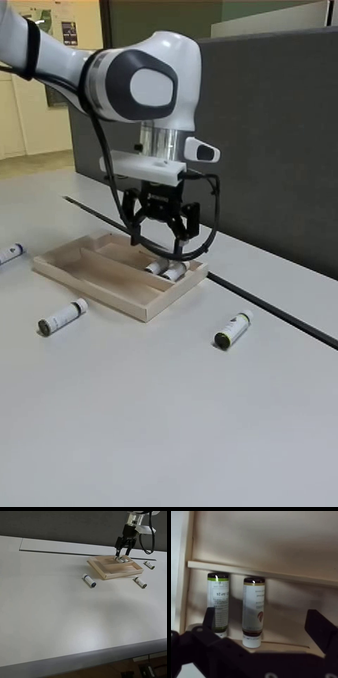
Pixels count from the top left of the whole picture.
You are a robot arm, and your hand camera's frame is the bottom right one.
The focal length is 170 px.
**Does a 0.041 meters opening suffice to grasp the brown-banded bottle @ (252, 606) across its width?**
yep

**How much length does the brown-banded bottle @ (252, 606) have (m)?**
0.081 meters

